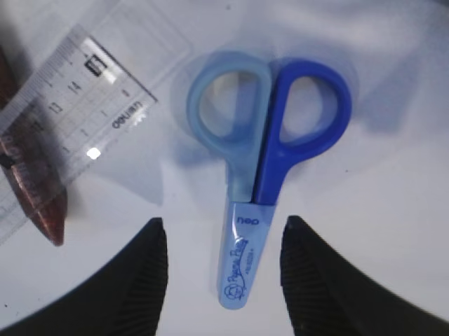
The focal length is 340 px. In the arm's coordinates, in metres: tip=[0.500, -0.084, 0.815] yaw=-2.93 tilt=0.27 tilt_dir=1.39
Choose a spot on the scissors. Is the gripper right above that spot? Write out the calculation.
Scissors: at (261, 169)
Spot straight below the gripper: (225, 198)
Gap right in the image ≈ 0.012 m
Gap up in the image ≈ 0.015 m
Image right, in the arm's axes = (cos(yaw), sin(yaw)) = (cos(-2.93), sin(-2.93)) = (-0.978, -0.210)
Image up, in the arm's axes = (-sin(yaw), cos(yaw)) = (0.210, -0.978)
Move = gap right * image right + gap up * image up = 0.012 * (-0.978, -0.210) + 0.015 * (0.210, -0.978) = (-0.009, -0.017) m
Target = tip + move = (0.500, -0.084) + (-0.009, -0.017) = (0.491, -0.101) m
Length of the move = sqrt((-0.009)^2 + (-0.017)^2) = 0.019 m
Lined up (within 0.02 m)? 0.019 < 0.02, so yes
